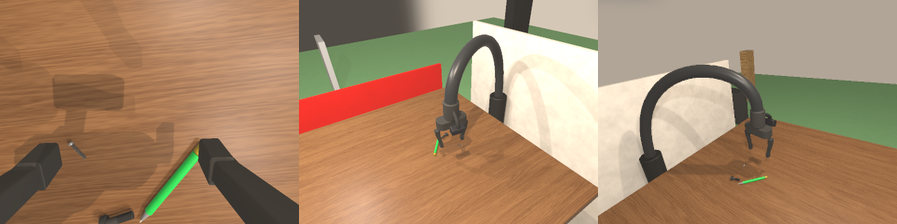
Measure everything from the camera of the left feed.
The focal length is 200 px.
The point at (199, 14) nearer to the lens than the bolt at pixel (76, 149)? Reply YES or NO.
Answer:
YES
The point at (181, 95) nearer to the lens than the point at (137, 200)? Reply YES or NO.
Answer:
YES
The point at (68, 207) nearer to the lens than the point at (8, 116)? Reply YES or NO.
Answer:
NO
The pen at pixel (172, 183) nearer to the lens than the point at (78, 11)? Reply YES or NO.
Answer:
NO
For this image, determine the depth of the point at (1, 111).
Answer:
Approx. 16.7cm
